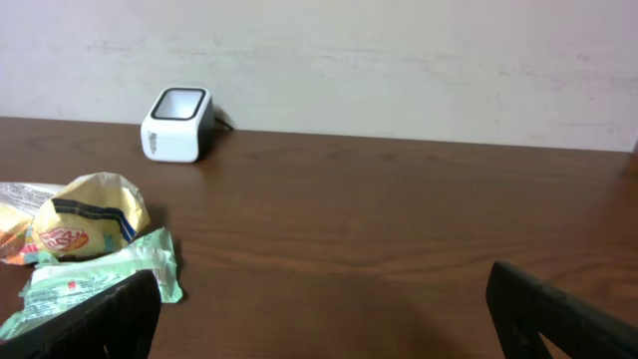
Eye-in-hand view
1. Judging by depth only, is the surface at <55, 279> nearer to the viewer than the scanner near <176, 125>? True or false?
True.
